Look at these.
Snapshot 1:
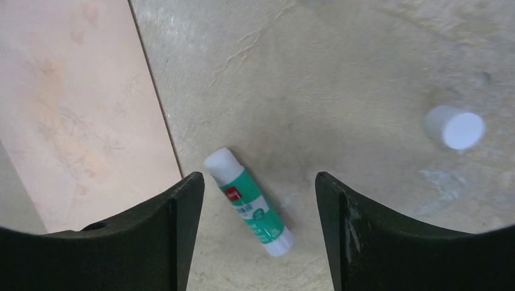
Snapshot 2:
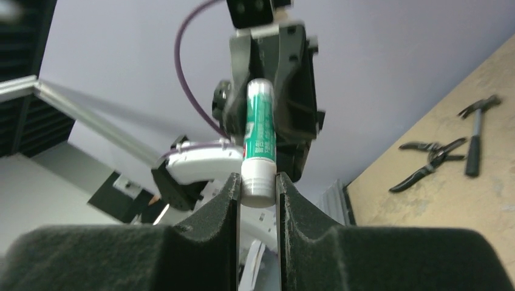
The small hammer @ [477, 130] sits 46.3 cm from the camera.
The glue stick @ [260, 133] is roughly 1.8 cm across.
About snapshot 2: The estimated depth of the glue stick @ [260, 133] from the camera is 15.1 cm.
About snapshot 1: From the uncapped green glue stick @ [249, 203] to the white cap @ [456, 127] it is 11.7 cm.
